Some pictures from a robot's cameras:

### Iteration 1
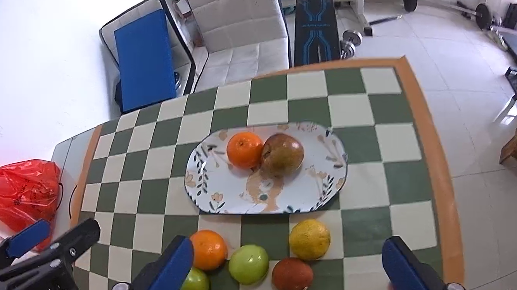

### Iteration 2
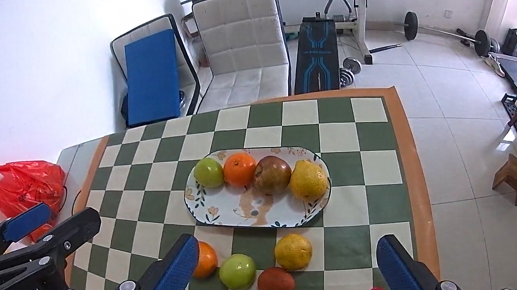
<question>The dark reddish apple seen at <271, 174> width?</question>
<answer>62 mm.</answer>

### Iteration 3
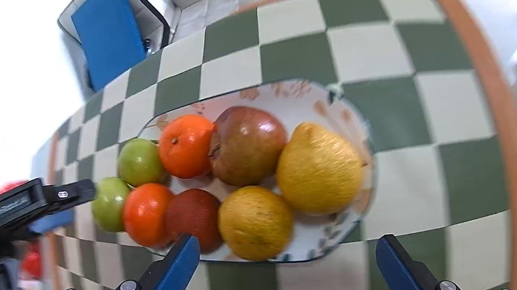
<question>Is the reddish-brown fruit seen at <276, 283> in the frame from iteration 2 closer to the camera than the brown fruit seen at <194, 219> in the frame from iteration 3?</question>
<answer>No.</answer>
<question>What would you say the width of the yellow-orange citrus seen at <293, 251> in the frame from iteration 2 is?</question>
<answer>59 mm.</answer>
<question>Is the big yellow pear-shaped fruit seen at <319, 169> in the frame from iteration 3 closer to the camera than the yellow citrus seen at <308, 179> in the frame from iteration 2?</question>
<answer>Yes.</answer>
